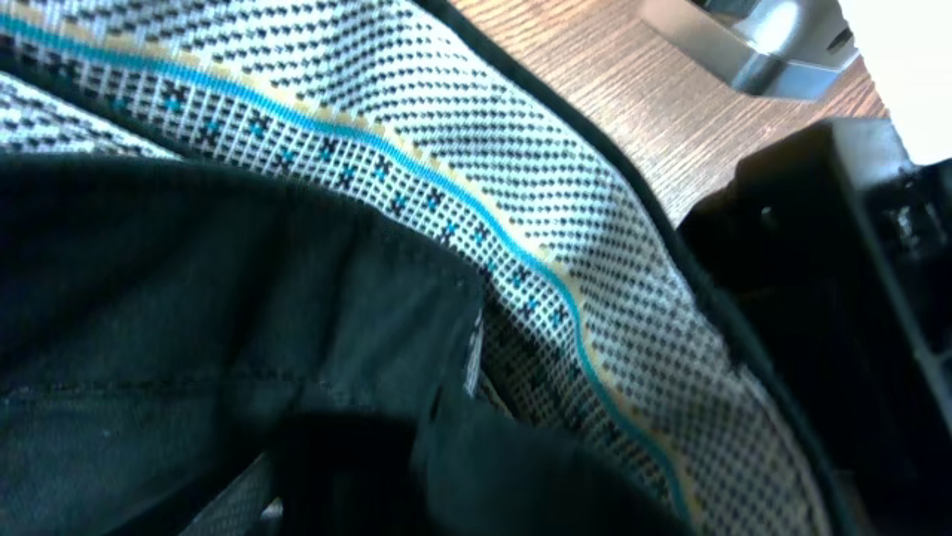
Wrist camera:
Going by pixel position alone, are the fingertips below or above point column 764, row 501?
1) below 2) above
2
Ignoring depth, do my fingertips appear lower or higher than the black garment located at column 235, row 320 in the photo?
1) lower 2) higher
1
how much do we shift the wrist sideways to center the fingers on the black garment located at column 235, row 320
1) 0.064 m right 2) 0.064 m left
2
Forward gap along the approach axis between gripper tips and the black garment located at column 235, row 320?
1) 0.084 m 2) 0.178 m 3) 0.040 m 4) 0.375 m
3
